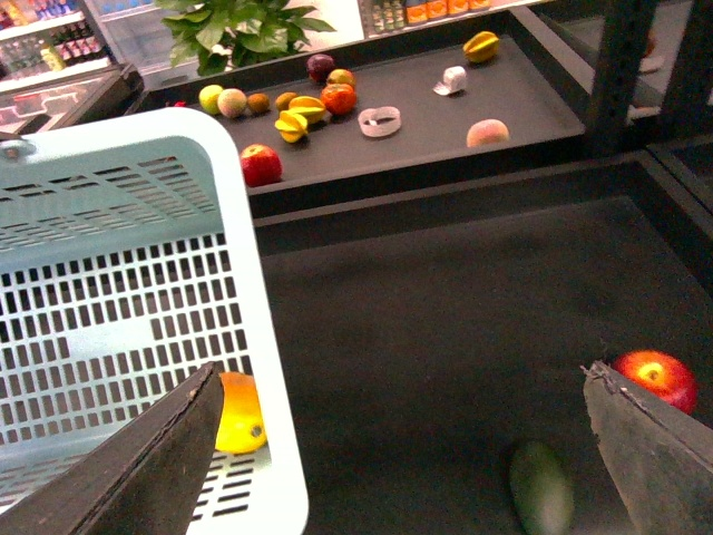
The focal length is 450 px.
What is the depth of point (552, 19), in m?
1.314
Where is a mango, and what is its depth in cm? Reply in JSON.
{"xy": [238, 415], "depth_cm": 36.8}
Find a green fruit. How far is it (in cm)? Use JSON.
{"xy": [543, 486], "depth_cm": 42.8}
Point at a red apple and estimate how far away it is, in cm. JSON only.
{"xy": [656, 377], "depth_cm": 46.0}
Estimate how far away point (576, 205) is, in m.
0.751
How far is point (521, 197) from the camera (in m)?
0.748
